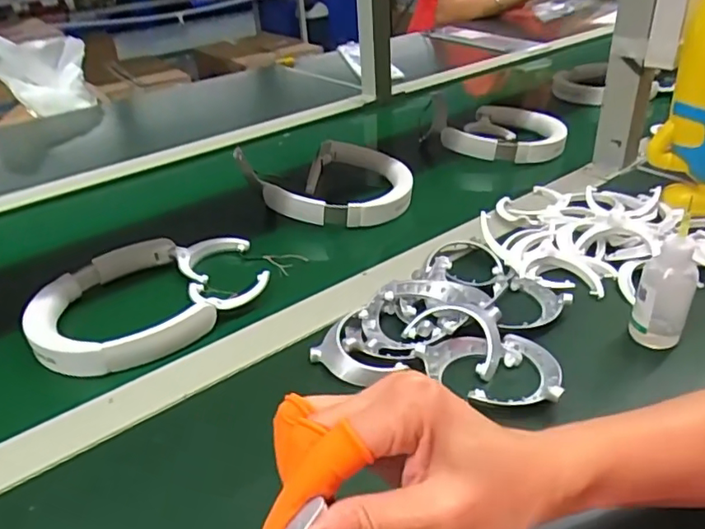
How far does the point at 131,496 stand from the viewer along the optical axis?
1.125 feet

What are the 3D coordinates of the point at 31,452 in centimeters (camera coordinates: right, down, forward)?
(-20.8, 12.2, 37.6)

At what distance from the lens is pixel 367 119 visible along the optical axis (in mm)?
1002

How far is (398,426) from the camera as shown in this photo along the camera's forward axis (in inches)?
8.41

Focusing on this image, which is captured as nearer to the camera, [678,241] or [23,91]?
[678,241]

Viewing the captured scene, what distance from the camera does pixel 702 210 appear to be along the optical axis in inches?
23.09

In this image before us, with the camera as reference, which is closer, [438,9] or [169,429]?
[169,429]

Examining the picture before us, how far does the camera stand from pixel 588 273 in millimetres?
505

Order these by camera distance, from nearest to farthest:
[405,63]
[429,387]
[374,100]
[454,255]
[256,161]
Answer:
[429,387], [454,255], [256,161], [374,100], [405,63]

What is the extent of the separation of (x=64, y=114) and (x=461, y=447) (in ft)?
3.838

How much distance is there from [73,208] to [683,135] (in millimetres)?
701

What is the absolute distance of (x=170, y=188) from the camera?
784 millimetres

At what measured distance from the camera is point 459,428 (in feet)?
0.719

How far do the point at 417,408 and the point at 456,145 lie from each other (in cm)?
58.5

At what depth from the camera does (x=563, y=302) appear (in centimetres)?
45.7

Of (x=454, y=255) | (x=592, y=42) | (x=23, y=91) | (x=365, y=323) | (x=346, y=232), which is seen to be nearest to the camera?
(x=365, y=323)

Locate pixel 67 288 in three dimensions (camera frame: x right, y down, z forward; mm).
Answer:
(-255, 22, 518)

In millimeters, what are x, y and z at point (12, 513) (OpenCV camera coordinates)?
(-201, 147, 342)

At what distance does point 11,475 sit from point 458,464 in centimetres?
30.0

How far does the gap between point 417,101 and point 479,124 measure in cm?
23.8

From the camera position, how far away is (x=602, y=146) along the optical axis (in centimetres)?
68.7

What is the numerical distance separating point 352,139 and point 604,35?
802 millimetres
